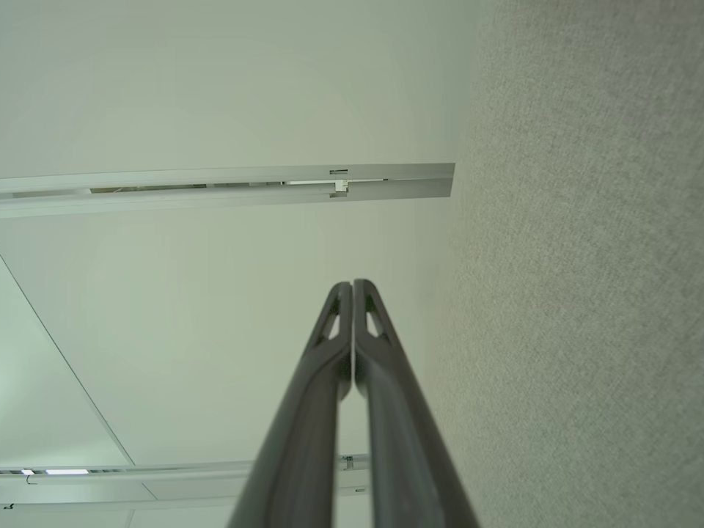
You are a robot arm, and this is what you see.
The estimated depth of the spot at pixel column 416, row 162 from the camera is 71.3cm.
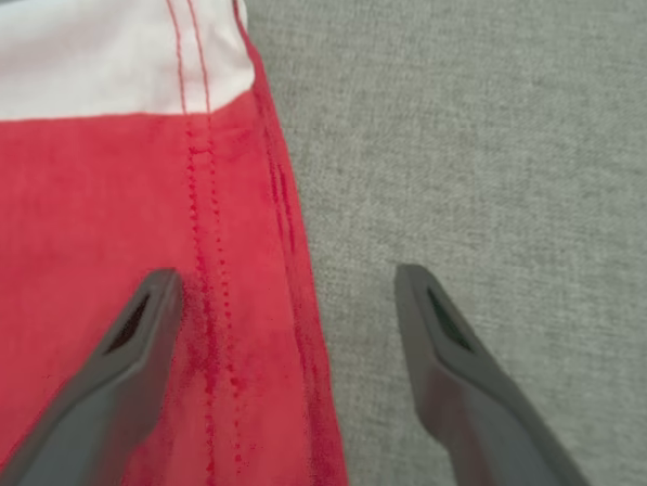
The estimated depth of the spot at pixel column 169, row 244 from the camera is 11.0cm.
